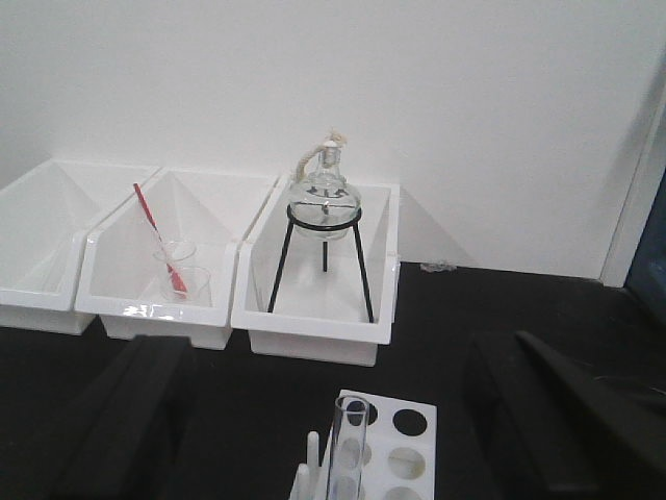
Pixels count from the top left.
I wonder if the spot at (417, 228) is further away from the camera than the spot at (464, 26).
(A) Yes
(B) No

A

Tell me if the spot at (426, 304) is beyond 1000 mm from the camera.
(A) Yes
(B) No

B

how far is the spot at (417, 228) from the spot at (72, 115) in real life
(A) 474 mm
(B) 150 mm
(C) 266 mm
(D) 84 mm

A

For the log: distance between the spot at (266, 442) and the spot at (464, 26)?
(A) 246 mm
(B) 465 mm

B

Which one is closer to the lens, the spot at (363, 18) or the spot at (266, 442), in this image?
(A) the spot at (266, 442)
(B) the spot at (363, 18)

A

